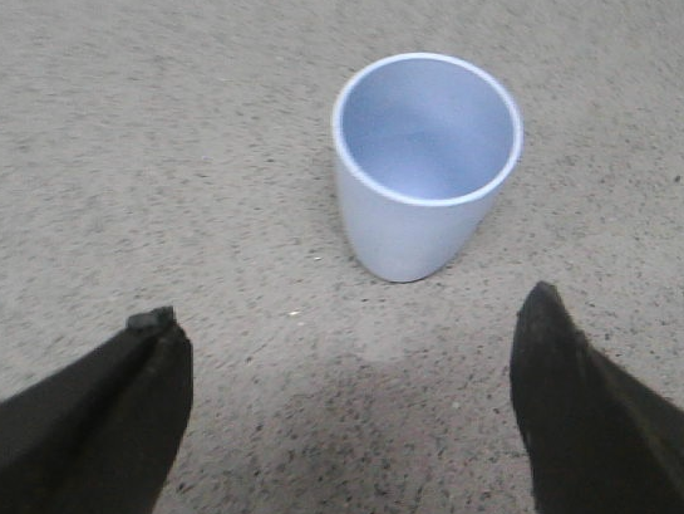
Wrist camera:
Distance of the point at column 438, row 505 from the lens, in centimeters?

28.6 centimeters

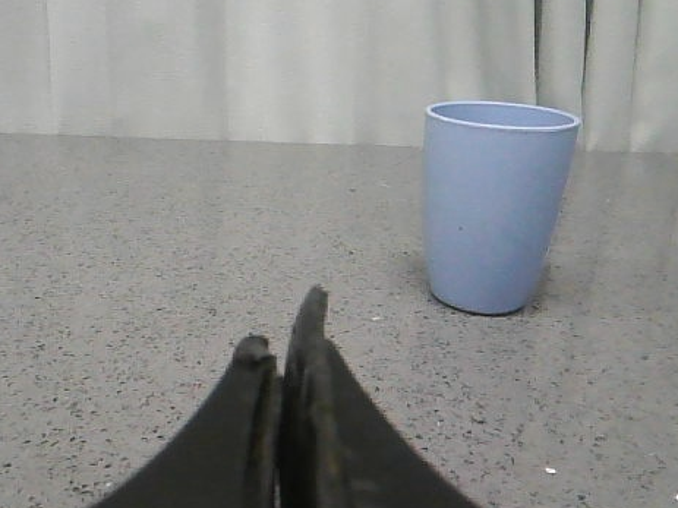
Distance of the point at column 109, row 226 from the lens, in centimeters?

50.1 centimeters

